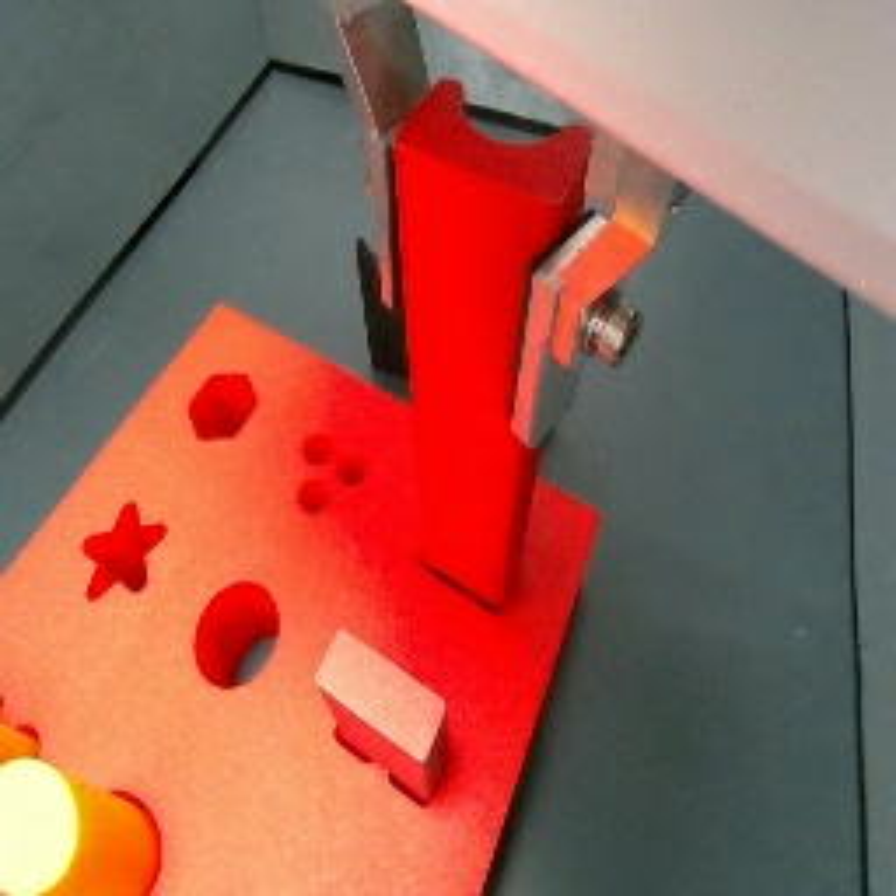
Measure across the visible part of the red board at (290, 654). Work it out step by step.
Physical span ≈ 22.7 cm
Edge pixels: (50, 522), (516, 779)
Span in the image = √((516 − 50)² + (779 − 522)²) = 532 px
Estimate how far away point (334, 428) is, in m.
0.275
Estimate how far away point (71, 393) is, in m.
0.354
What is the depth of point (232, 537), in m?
0.250
